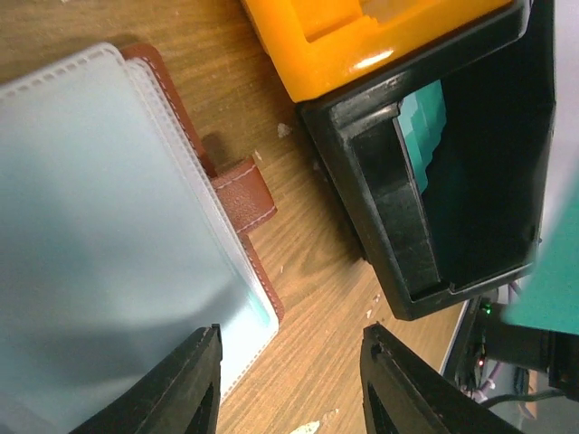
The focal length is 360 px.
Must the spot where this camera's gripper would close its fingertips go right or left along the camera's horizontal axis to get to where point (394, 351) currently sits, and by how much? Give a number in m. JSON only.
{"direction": "right", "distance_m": 0.022}

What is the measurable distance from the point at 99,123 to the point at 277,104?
77 millimetres

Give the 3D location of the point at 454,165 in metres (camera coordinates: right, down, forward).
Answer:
(0.108, -0.036, 0.229)

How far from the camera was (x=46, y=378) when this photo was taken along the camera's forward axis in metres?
0.076

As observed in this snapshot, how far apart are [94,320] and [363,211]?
0.305 ft

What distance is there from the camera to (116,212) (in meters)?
0.082

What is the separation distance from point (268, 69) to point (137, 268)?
3.54 inches

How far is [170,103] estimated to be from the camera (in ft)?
0.300

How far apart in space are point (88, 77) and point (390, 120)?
3.35 inches

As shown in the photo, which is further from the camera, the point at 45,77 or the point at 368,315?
the point at 368,315

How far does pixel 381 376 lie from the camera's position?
8.0 centimetres

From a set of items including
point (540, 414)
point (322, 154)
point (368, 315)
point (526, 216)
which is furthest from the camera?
point (540, 414)

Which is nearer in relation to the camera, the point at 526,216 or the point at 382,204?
the point at 382,204

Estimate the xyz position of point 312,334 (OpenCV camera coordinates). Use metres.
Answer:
(0.011, 0.052, 0.164)

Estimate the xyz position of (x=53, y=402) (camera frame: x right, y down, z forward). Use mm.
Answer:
(-51, 39, 76)

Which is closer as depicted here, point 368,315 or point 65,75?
point 65,75

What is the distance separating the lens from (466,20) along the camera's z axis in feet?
0.325

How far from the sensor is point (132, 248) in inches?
3.37

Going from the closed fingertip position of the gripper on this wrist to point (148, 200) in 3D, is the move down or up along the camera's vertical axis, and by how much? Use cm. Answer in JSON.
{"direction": "up", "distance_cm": 3.9}

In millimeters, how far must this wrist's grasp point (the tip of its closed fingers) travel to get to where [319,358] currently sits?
82

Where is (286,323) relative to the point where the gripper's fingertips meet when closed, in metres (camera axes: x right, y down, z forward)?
(-0.002, 0.009, 0.054)

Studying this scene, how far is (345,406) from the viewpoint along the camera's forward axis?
18.9 cm

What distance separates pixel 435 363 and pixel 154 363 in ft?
0.936

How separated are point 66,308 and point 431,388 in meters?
0.078

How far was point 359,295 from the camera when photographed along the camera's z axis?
19.7cm

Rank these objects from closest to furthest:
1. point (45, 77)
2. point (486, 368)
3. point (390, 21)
point (45, 77)
point (390, 21)
point (486, 368)

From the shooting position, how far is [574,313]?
0.277ft
